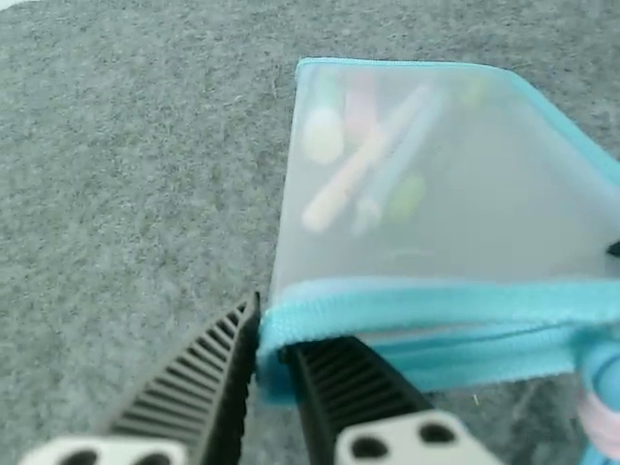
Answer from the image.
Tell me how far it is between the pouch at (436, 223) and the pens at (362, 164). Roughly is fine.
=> 0.05m.
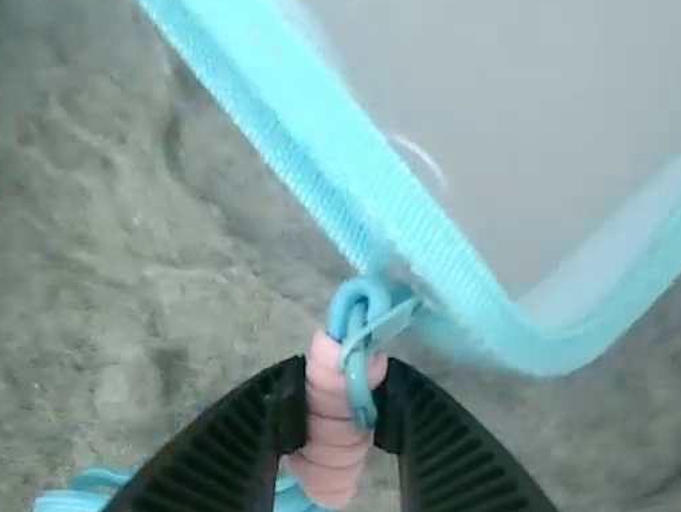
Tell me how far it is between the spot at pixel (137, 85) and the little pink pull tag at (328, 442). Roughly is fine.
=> 0.12m.
